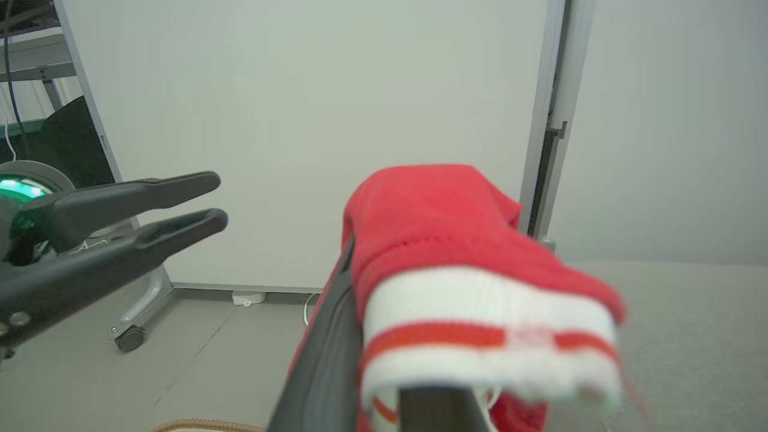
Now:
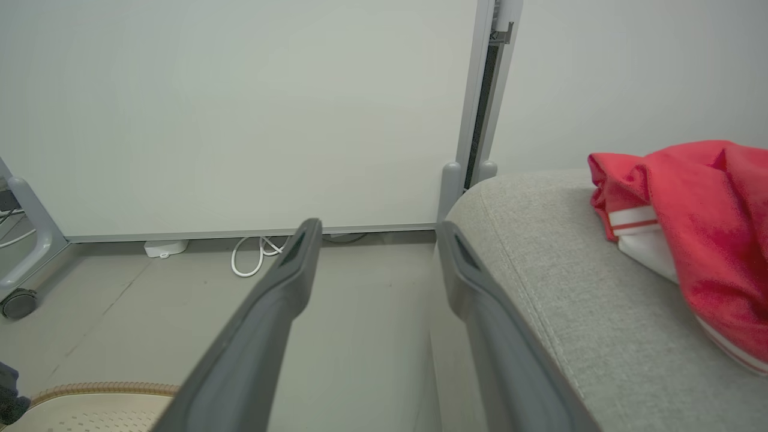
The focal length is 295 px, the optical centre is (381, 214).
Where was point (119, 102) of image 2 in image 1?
[236, 182]
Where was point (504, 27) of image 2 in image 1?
[558, 125]
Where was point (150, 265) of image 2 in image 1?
[235, 312]
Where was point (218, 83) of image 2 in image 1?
[314, 170]
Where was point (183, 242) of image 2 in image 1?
[263, 294]
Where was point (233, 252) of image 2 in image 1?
[304, 305]
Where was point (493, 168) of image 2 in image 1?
[552, 244]
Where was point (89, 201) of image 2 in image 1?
[197, 255]
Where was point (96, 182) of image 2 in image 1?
[206, 240]
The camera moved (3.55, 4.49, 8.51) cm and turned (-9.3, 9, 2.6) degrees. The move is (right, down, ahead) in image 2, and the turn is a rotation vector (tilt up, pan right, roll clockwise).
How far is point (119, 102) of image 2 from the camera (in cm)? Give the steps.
In image 1: (236, 182)
Lens distortion: too large to triangulate
Estimated depth ≈ 52.7 cm
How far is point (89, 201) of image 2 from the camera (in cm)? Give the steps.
In image 1: (197, 255)
Lens distortion: too large to triangulate
Estimated depth ≈ 64.0 cm
